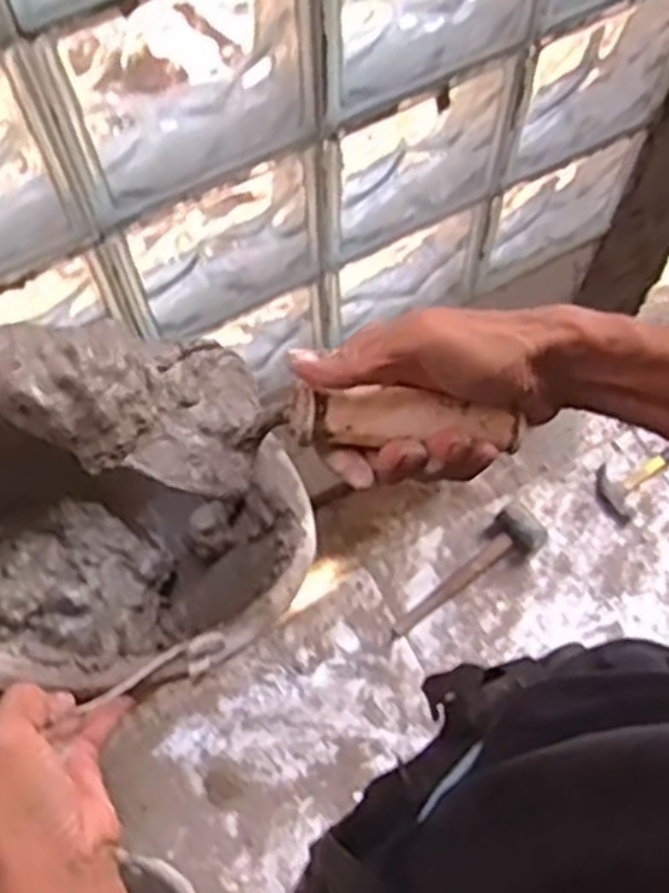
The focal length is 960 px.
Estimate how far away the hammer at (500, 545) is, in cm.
147.5
